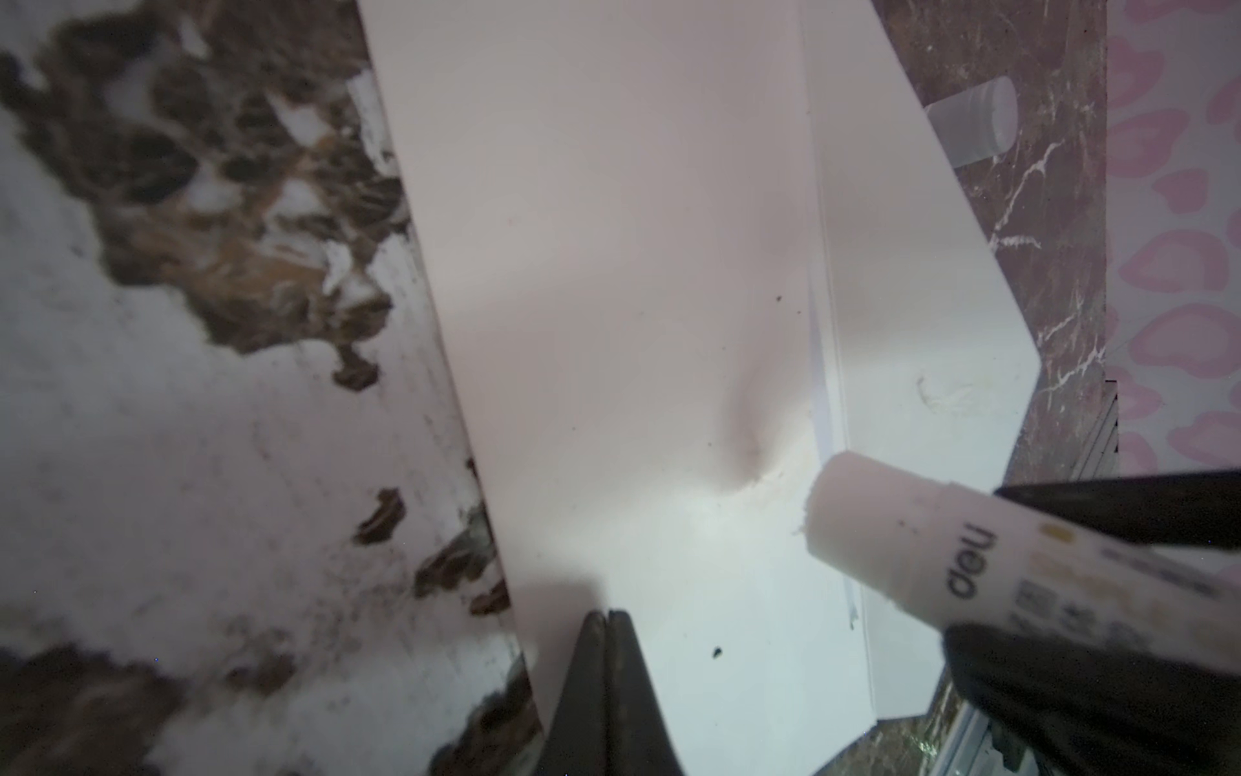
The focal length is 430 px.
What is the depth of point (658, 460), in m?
0.104
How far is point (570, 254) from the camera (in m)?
0.088
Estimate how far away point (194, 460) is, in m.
0.060
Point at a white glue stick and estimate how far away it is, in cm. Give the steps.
Pixel: (967, 559)
Edge pixels: (1010, 631), (1046, 515)
Size in the image = sqrt((1046 - 1010)^2 + (631 - 515)^2) = 121 px
Real size: about 1.8 cm
Distance = focal length * real size / size in the image = 430 * 1.8 / 121 = 6.4 cm
